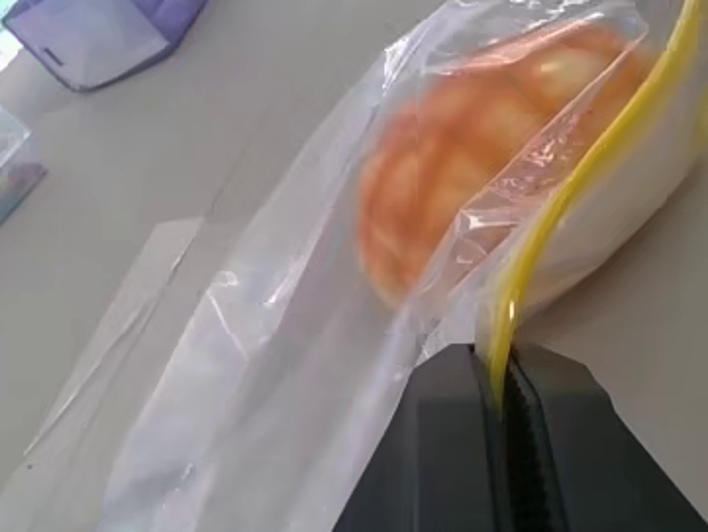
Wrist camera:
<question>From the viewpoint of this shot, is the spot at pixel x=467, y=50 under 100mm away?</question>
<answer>nope</answer>
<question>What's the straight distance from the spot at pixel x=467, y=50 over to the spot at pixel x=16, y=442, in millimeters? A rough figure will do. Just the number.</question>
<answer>207</answer>
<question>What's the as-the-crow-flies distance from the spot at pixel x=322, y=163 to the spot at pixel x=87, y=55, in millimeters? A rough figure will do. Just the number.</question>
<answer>291</answer>
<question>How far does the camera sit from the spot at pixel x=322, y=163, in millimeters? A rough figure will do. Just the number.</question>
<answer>266</answer>
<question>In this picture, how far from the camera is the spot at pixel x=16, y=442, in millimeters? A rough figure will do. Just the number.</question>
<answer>284</answer>
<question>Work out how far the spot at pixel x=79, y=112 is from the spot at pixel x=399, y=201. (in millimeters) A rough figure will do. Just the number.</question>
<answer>360</answer>
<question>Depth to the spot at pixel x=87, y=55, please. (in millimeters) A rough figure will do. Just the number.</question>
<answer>496</answer>
